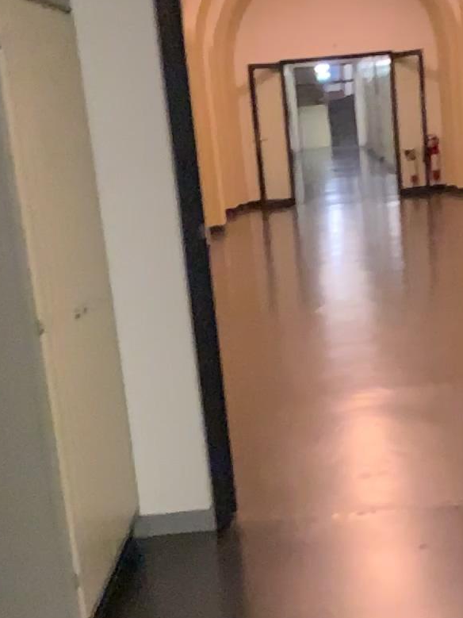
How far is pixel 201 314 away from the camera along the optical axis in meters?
4.64

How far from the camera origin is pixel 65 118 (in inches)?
168

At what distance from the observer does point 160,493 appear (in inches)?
182

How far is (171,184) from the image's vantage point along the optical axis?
4.54 m

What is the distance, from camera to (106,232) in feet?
14.4

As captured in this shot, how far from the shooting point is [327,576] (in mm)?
4026

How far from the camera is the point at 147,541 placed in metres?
4.56
